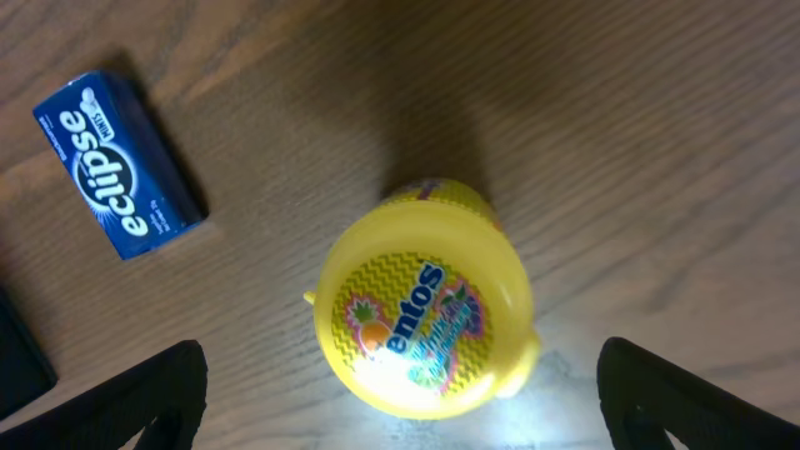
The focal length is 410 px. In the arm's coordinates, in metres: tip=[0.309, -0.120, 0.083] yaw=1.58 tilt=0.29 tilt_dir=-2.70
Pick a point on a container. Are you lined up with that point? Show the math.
Container: pixel (423, 298)
Spot straight below the gripper: (395, 370)
Gap right in the image: about 0.006 m
Gap up in the image: about 0.018 m
Image right, in the arm's axes = (cos(yaw), sin(yaw)) = (cos(1.58), sin(1.58)) = (-0.009, 1.000)
Image up, in the arm's axes = (-sin(yaw), cos(yaw)) = (-1.000, -0.009)
Move = gap right * image right + gap up * image up = 0.006 * (-0.009, 1.000) + 0.018 * (-1.000, -0.009) = (-0.018, 0.006) m
Target = tip + move = (0.309, -0.120) + (-0.018, 0.006) = (0.291, -0.114) m
Length of the move = sqrt((-0.018)^2 + 0.006^2) = 0.019 m
Lined up (within 0.02 m)? 0.019 < 0.02, so yes
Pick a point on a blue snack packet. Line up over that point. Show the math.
Blue snack packet: pixel (98, 129)
Spot straight below the gripper: (395, 370)
Gap right in the image: about -0.140 m
Gap up in the image: about 0.061 m
Image right, in the arm's axes = (cos(yaw), sin(yaw)) = (cos(1.58), sin(1.58)) = (-0.009, 1.000)
Image up, in the arm's axes = (-sin(yaw), cos(yaw)) = (-1.000, -0.009)
Move = gap right * image right + gap up * image up = -0.140 * (-0.009, 1.000) + 0.061 * (-1.000, -0.009) = (-0.060, -0.141) m
Target = tip + move = (0.309, -0.120) + (-0.060, -0.141) = (0.249, -0.261) m
Length of the move = sqrt((-0.060)^2 + (-0.141)^2) = 0.153 m
Lined up before the move (within 0.02 m)? 0.153 >= 0.02, so no
